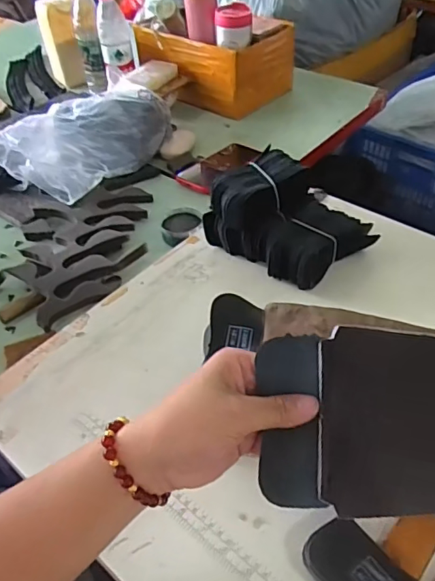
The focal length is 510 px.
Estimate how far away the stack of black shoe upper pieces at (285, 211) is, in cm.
62.8
